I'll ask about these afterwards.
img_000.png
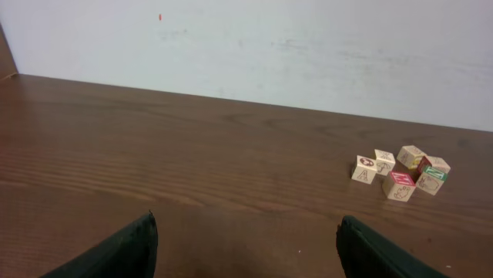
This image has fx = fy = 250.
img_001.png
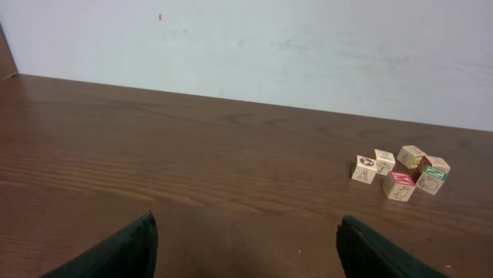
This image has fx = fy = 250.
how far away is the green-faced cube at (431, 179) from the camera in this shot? The green-faced cube at (431, 179) sits 385 mm from the camera.
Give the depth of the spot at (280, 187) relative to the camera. The distance from the camera to the spot at (280, 187) is 363 mm.
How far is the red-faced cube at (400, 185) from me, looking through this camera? Measured from the camera, the red-faced cube at (400, 185) is 355 mm away.
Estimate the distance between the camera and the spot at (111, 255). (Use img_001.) The spot at (111, 255) appears at a camera distance of 67 mm.
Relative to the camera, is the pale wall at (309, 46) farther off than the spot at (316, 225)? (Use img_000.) Yes.
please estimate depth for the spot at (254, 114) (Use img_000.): The spot at (254, 114) lies at roughly 558 mm from the camera.
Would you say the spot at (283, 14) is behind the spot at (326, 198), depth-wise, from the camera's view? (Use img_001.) Yes.
